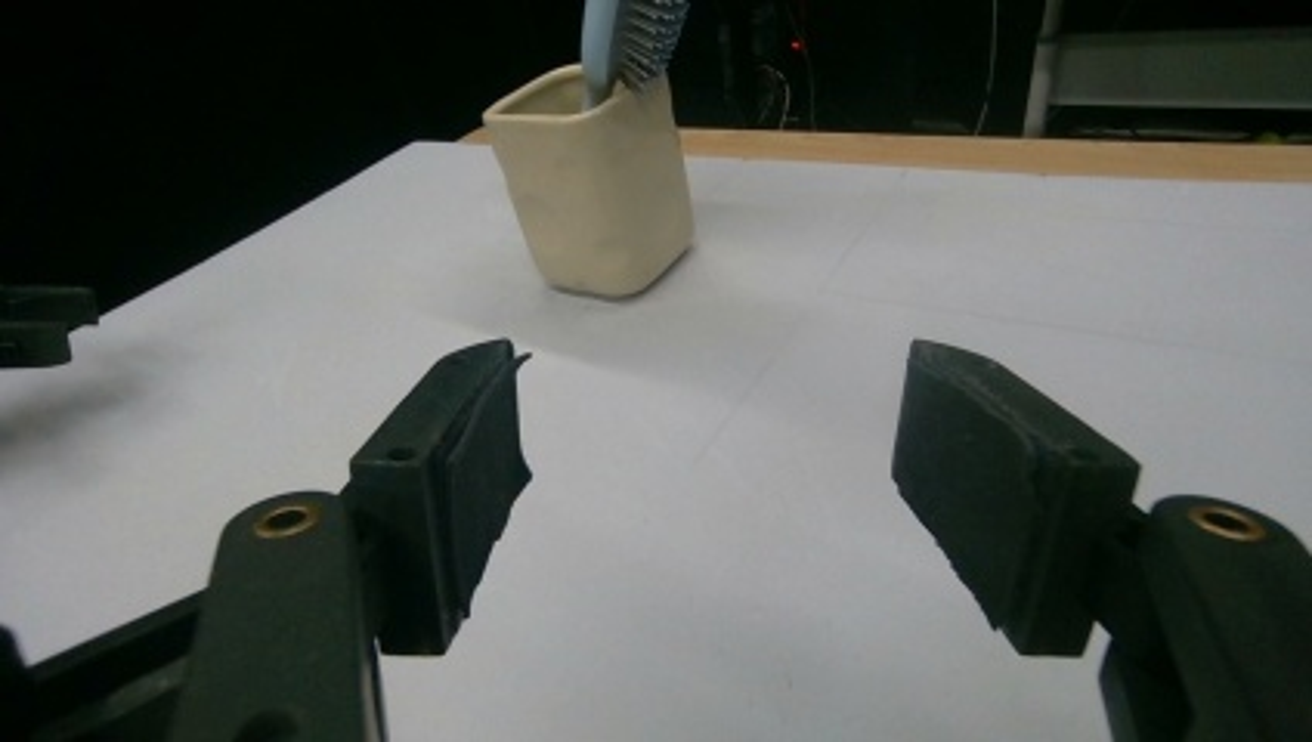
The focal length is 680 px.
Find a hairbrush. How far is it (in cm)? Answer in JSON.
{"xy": [626, 35], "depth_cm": 30.7}
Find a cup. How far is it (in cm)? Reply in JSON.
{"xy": [598, 183], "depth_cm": 33.3}
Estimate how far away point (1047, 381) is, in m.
0.272
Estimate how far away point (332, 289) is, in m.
0.473
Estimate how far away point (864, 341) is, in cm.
31.5
